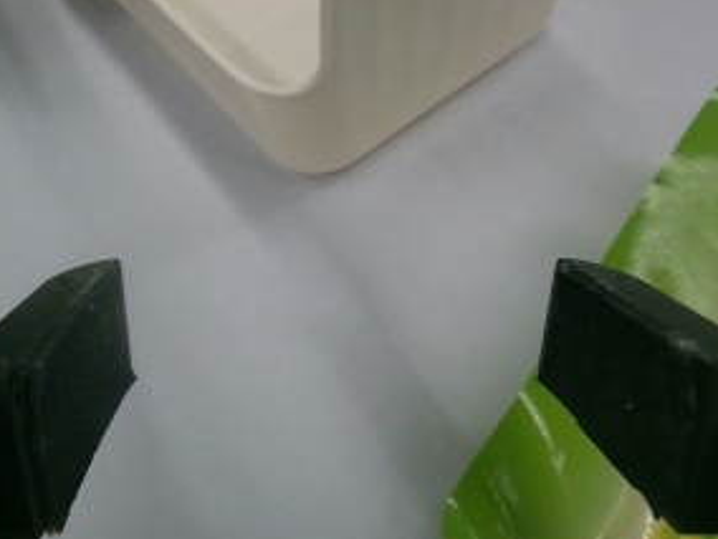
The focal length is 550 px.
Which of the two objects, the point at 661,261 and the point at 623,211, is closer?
the point at 661,261

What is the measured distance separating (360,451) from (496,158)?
11.3 cm

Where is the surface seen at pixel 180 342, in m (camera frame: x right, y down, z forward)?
(-0.058, 0.024, 0.173)

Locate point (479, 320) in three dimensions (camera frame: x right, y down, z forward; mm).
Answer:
(35, 15, 169)

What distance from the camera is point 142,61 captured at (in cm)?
24.8

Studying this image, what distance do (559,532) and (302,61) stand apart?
0.639 feet

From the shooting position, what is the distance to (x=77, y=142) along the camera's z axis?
22.5 cm

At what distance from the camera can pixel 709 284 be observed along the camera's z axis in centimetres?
13.8

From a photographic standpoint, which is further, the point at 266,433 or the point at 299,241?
the point at 299,241

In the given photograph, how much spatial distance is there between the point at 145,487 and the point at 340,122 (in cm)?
12.3

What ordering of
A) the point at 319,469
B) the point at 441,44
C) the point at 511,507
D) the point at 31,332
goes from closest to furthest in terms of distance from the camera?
the point at 31,332
the point at 511,507
the point at 319,469
the point at 441,44

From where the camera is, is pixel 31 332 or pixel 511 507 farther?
pixel 511 507

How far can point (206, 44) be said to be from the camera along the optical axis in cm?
16.6

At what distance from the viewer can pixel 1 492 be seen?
0.06 m

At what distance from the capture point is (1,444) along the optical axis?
5.9cm

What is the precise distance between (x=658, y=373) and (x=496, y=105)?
0.521 ft

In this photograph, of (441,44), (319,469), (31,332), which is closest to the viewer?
(31,332)

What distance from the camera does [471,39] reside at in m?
0.19

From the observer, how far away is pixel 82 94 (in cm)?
24.1

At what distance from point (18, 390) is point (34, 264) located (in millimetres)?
159

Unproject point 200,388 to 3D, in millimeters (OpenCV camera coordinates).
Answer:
(-49, 36, 164)

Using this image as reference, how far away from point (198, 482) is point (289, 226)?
8.8 cm

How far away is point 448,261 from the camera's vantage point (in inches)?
7.09
